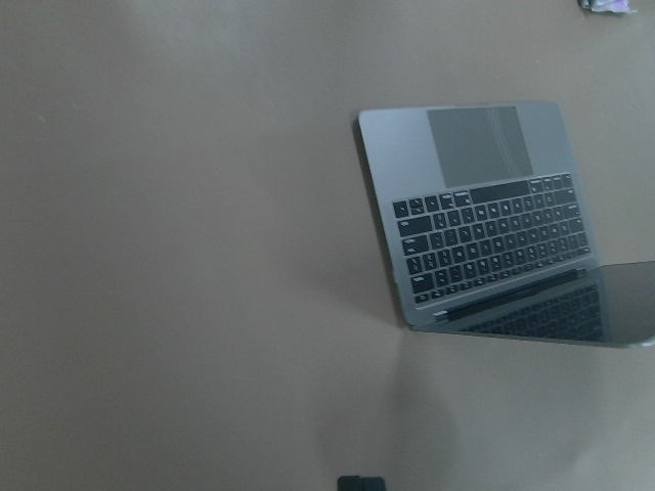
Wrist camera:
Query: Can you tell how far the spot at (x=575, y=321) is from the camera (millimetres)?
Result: I'd say 347 mm.
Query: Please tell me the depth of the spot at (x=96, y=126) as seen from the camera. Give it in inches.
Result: Close to 13.9 in.
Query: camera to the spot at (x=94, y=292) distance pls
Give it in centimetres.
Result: Maybe 33.6 cm.
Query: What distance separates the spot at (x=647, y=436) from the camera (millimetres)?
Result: Close to 596 mm.
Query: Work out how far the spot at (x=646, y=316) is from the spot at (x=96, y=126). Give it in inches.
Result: It comes to 16.2 in.
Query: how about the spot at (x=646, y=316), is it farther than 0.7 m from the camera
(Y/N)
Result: N
